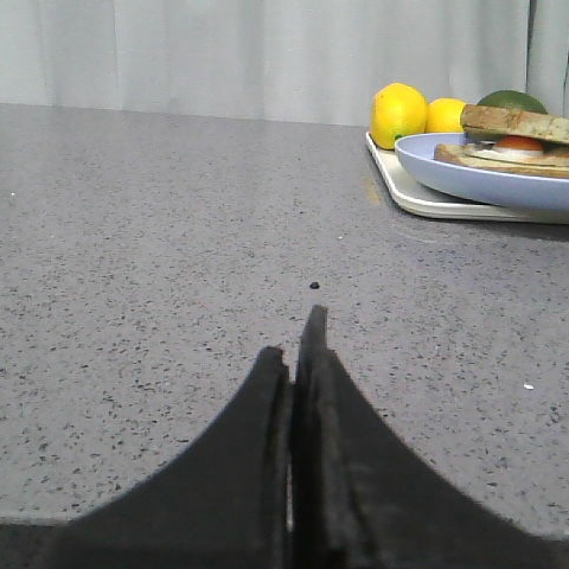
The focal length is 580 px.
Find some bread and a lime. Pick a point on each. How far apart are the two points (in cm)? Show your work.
Bread: at (446, 153), depth ≈ 53.5 cm
Lime: at (500, 97), depth ≈ 63.7 cm
Offset in the image plane ≈ 11.5 cm
Depth offset = 63.7 − 53.5 = 10.2 cm
Total distance = √(offset in the image plane² + depth offset²) = √(11.5² + 10.2²) = 15.4 cm
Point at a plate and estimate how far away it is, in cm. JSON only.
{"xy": [535, 198], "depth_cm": 41.3}
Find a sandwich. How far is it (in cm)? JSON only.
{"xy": [511, 141], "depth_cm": 49.7}
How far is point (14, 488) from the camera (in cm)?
19.3
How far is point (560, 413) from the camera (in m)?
0.25
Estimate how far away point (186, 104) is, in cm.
74.8
